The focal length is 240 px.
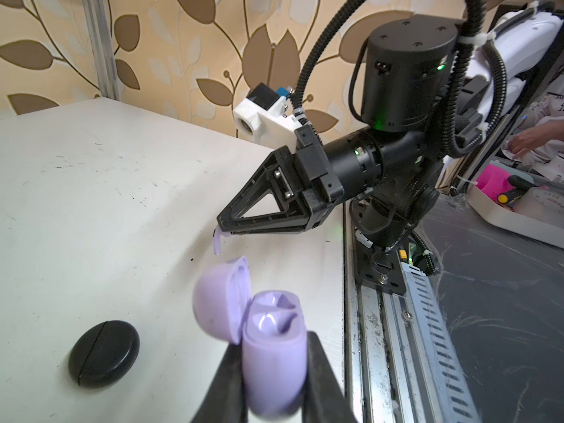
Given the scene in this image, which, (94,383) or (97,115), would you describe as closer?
(94,383)

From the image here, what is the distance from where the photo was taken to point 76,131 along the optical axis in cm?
48.2

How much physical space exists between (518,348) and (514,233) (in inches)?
13.45

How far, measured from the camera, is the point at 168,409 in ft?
0.62

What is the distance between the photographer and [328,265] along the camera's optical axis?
0.35m

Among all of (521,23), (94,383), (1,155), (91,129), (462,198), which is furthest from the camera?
(462,198)

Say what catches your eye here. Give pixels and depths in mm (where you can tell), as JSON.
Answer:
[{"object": "lavender charging case", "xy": [274, 369], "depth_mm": 66}, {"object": "closed black case", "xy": [104, 353], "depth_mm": 189}, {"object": "held earbud", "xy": [218, 241]}]

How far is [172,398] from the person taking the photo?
19.4cm

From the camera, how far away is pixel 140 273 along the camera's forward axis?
0.895ft

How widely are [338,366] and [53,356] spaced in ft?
0.85

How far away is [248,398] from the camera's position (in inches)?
2.76

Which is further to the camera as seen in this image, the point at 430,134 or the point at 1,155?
the point at 1,155

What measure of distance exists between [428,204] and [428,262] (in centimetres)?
14.5

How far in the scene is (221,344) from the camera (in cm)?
23.4

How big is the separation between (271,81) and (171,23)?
0.29 meters

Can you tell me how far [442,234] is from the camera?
0.47 metres

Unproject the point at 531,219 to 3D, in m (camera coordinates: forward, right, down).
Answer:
(0.517, 0.530, 0.016)

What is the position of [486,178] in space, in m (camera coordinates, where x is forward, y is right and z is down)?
(0.595, 0.501, -0.075)
